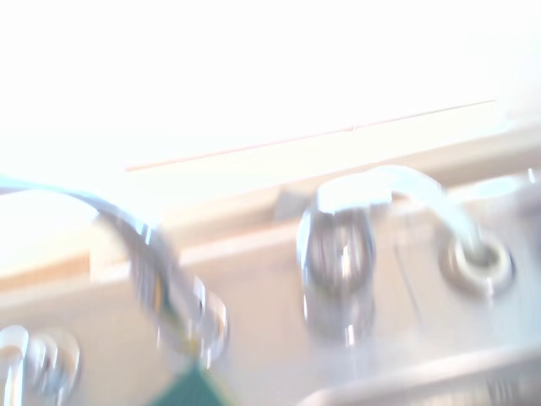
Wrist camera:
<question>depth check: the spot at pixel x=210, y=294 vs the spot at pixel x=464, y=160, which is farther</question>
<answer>It's the spot at pixel x=464, y=160.</answer>
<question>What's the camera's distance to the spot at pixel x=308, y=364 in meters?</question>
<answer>Close to 0.338 meters.</answer>
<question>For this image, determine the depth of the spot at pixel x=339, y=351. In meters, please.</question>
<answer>Roughly 0.340 meters.</answer>
